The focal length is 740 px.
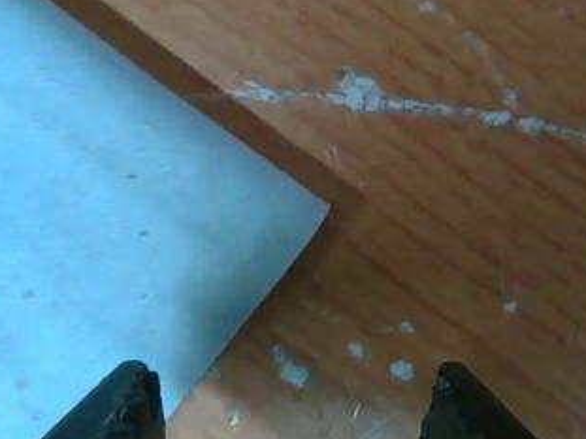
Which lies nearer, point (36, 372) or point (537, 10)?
point (537, 10)

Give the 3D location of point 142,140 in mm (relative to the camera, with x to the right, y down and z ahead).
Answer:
(-20, -11, 98)

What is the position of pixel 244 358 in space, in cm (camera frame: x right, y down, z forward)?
(-0.7, 1.9, 10.7)

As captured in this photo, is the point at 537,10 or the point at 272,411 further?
the point at 272,411

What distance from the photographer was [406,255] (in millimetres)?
97

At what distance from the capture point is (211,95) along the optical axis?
0.095 meters

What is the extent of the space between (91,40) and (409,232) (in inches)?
1.92

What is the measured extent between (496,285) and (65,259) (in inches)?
2.34

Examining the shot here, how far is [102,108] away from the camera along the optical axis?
0.098m

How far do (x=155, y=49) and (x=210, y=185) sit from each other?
0.76 inches

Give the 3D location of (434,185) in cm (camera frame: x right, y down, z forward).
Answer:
(1.8, -0.4, 9.3)

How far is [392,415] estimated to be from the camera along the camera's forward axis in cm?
10.5

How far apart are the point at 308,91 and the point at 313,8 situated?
1.0 centimetres

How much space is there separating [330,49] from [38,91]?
4.1 cm

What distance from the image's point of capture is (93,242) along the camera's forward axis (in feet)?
0.342

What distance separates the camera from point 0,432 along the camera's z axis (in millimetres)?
119

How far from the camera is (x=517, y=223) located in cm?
9.3

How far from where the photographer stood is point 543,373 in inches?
3.88

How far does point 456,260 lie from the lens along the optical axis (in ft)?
0.315

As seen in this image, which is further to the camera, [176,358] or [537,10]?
[176,358]
